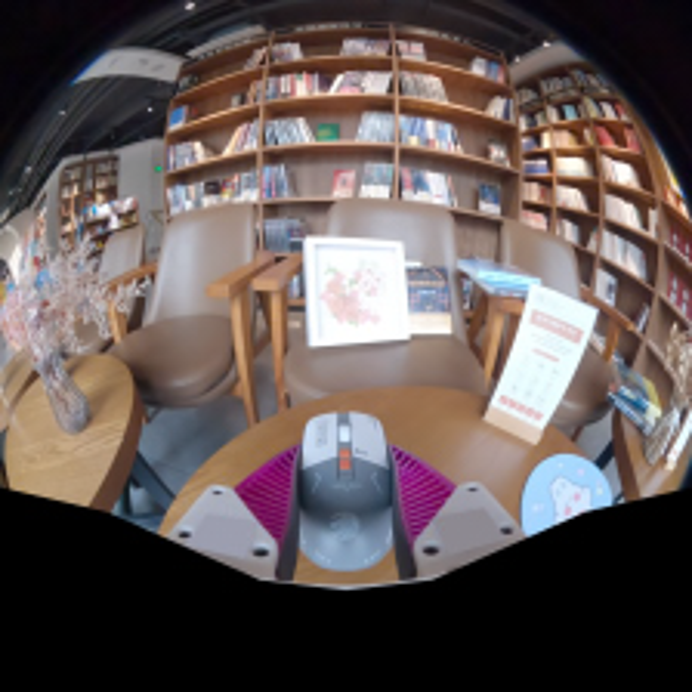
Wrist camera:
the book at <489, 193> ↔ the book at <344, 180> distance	102.9 cm
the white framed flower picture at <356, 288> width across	28.7 cm
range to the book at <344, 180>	164.0 cm
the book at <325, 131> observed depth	141.8 cm
